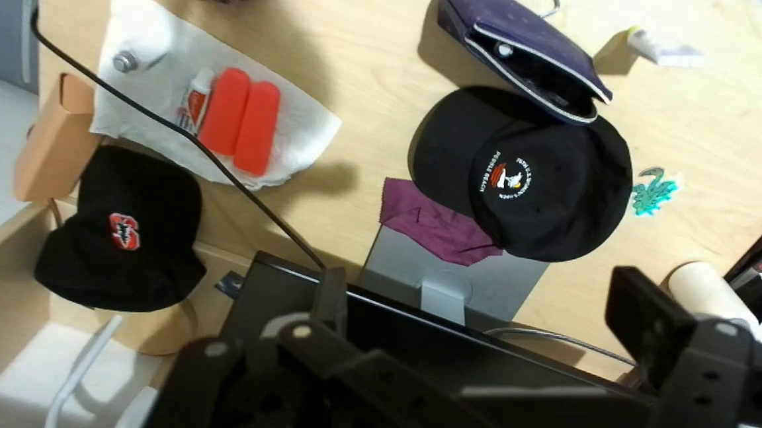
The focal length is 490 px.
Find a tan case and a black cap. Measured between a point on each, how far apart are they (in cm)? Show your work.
Tan case: pixel (55, 156), depth: about 58.7 cm
Black cap: pixel (528, 172), depth: about 56.0 cm
Gap in the image plane: about 56.5 cm
Depth gap = 58.7 - 56.0 = 2.7 cm
Distance = sqrt(gap in the image plane^2 + depth gap^2) = sqrt(56.5^2 + 2.7^2) = 56.6 cm
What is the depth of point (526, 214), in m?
0.580
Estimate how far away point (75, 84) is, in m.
0.569
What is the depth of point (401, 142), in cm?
61.0
